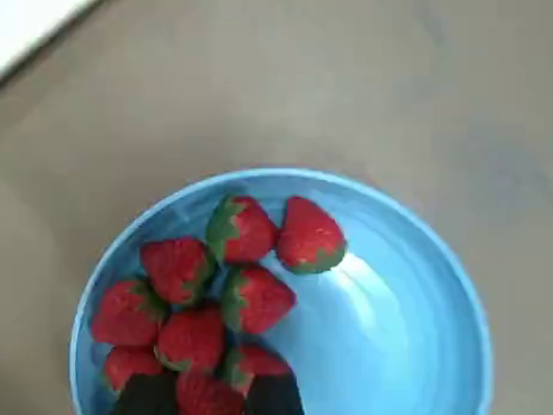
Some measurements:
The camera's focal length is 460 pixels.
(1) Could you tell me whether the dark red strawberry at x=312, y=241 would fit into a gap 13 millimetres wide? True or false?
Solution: False.
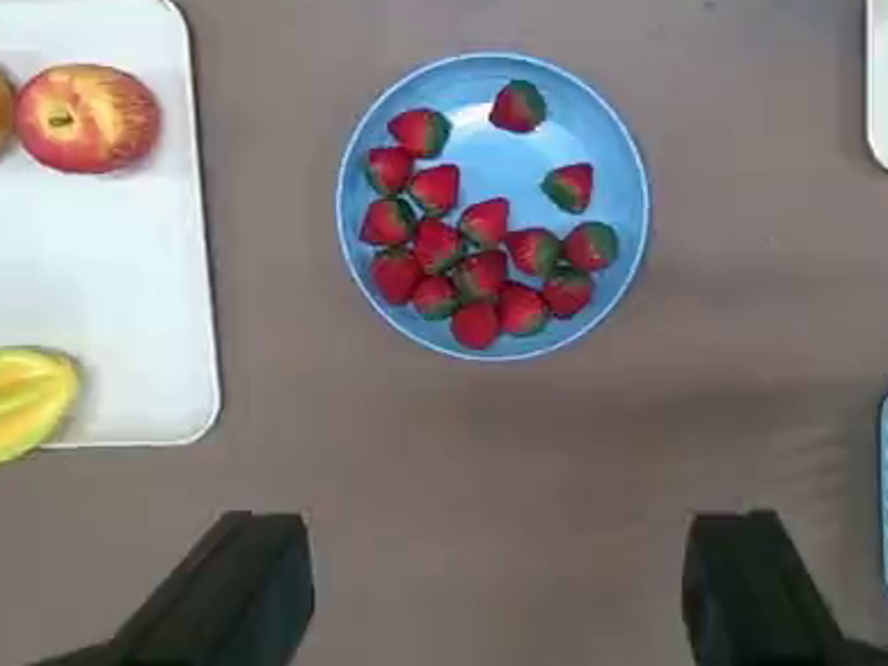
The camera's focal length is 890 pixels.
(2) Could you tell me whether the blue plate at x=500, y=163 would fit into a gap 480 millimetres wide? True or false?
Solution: True.
